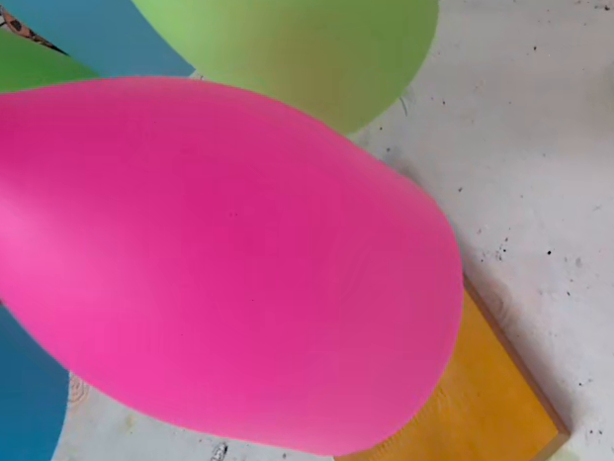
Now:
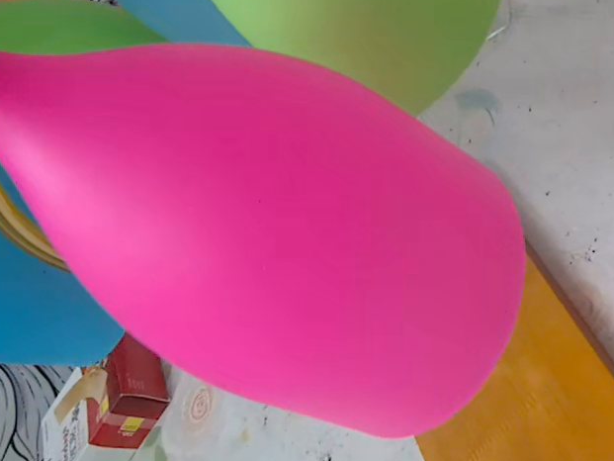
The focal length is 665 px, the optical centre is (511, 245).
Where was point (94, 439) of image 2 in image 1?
out of view
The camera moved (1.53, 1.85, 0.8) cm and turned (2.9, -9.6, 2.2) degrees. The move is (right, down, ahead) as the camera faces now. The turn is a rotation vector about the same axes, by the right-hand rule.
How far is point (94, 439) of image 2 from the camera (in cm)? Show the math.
Same point in image 1: out of view, so can't triangulate
Depth: about 58.5 cm
